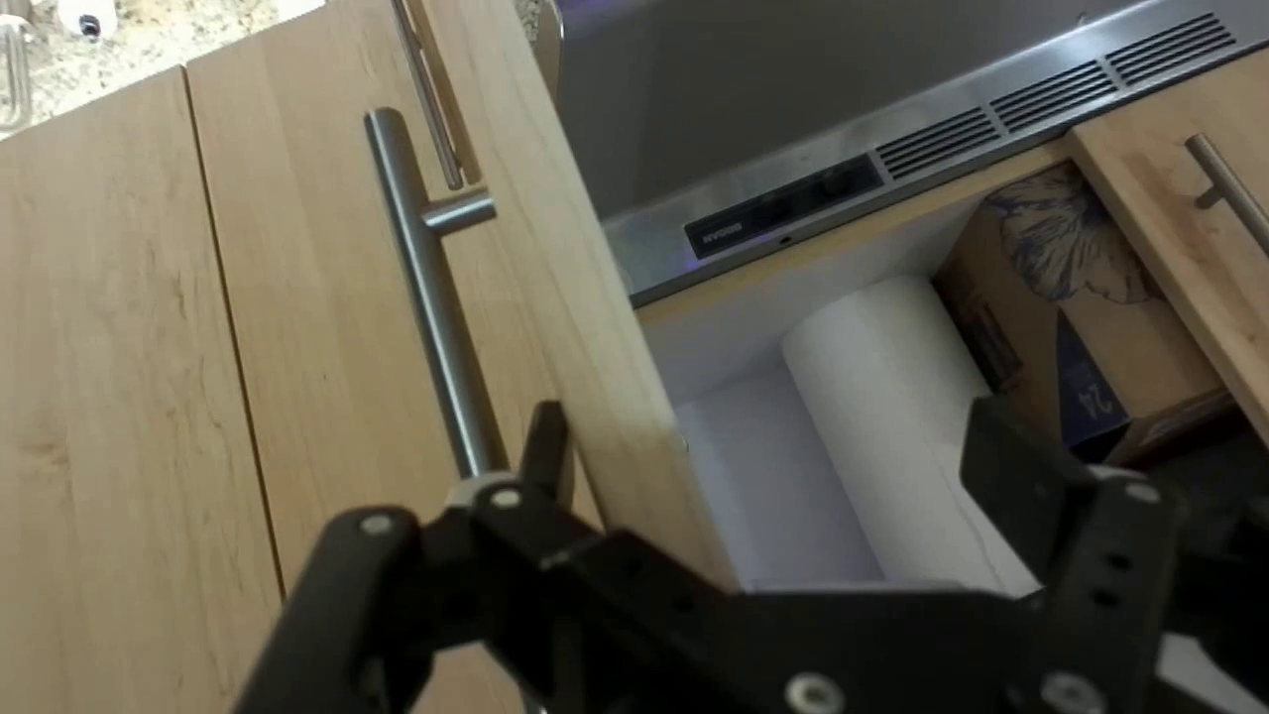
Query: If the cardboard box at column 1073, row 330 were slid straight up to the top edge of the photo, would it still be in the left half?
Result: no
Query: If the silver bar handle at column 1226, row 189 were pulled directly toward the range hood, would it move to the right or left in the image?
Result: left
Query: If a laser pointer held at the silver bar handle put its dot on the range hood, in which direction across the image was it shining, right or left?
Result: left
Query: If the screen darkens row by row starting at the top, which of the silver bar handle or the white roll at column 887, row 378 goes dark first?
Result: the silver bar handle
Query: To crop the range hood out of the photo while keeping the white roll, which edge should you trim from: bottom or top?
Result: top
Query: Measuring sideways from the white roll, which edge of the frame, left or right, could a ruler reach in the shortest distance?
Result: right
